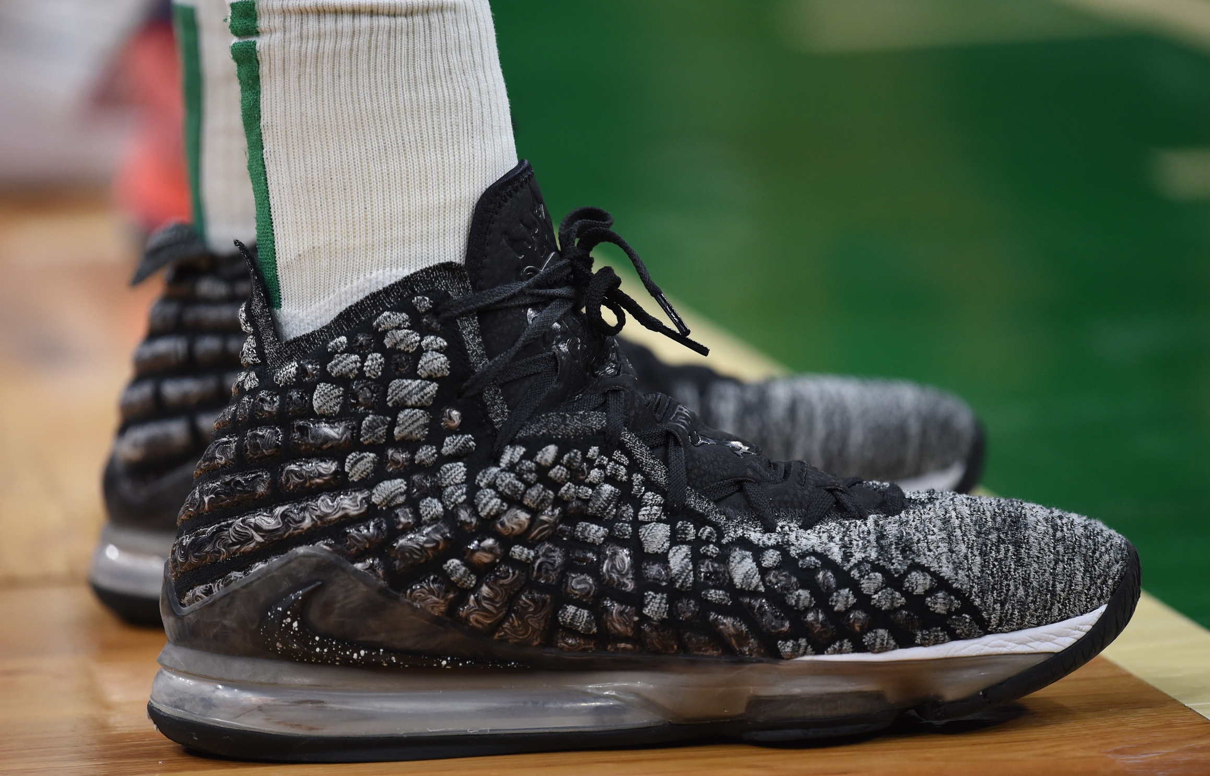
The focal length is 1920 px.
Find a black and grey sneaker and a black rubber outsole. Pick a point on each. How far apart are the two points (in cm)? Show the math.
Black and grey sneaker: pixel (570, 541), depth: about 62.6 cm
Black rubber outsole: pixel (642, 736), depth: about 63.2 cm
Difference across the image: about 6.9 cm
Depth difference = 63.2 - 62.6 = 0.6 cm
Total distance = sqrt(difference across the image^2 + depth difference^2) = sqrt(6.9^2 + 0.6^2) = 6.9 cm
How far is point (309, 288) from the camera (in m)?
0.633
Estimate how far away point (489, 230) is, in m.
0.632
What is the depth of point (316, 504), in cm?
61.9
